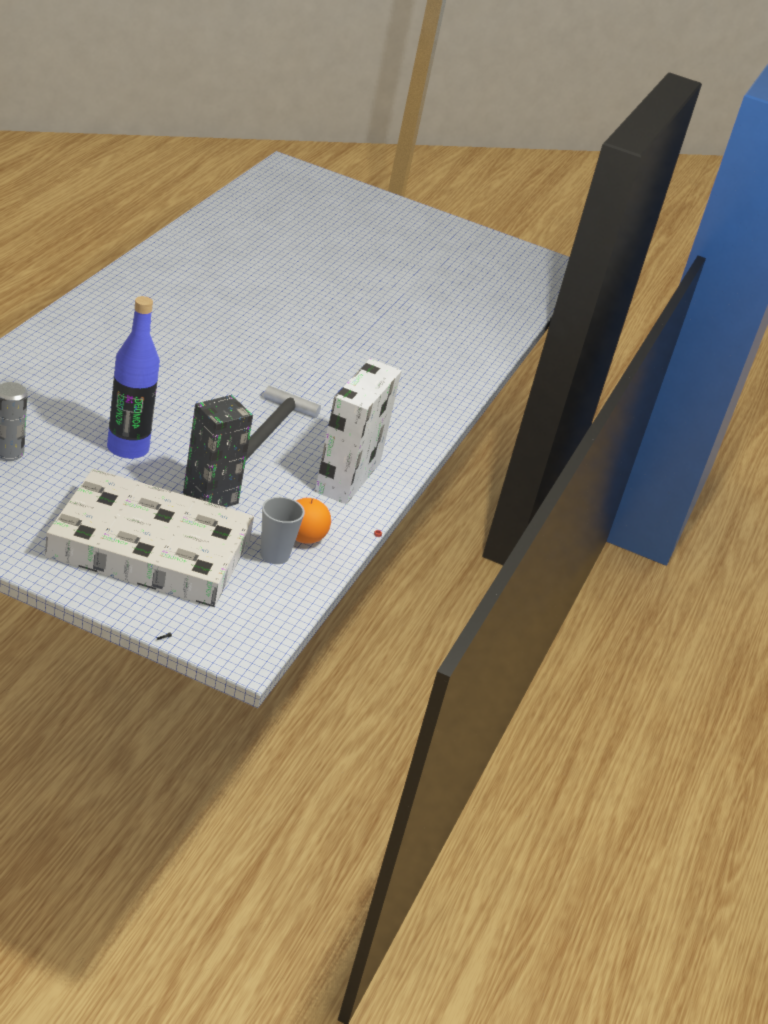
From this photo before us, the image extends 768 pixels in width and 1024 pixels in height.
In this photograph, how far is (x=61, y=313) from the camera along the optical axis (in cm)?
303.2

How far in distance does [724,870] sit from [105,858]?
122.3 centimetres

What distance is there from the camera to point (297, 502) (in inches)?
98.74

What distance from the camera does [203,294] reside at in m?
3.202

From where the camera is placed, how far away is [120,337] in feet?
9.848

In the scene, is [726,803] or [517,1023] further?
[726,803]

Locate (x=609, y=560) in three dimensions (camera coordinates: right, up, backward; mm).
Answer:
(567, -122, -3787)

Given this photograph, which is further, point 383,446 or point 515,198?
point 515,198

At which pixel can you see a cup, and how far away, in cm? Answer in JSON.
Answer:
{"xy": [279, 528], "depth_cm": 246.6}

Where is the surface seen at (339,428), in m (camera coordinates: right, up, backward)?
(-0.077, 0.145, -2.617)

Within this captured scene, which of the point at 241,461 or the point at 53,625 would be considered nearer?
the point at 241,461

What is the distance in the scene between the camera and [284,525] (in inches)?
96.92

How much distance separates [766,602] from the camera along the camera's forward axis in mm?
3771

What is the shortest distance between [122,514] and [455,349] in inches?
39.84

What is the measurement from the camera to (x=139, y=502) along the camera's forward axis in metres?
2.503

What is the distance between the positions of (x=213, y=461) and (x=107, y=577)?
27.2cm

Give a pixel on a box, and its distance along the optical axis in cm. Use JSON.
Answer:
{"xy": [357, 430], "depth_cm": 260.4}

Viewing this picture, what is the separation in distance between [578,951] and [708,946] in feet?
0.867

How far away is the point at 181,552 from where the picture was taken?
2.419 meters
